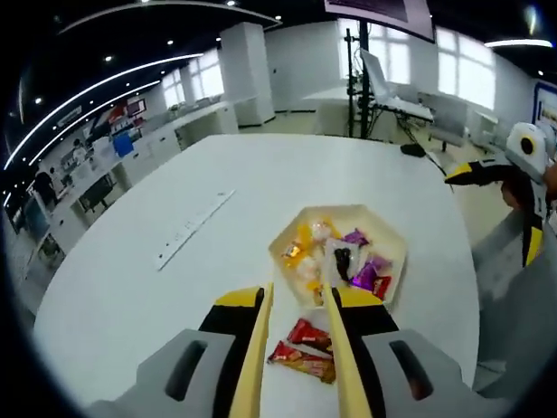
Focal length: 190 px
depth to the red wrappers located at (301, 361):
17.0 centimeters
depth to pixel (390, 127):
221.8 centimeters
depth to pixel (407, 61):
242.1 centimeters
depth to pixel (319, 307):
20.6 centimeters
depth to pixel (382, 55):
264.5 centimeters
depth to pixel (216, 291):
28.0 centimeters
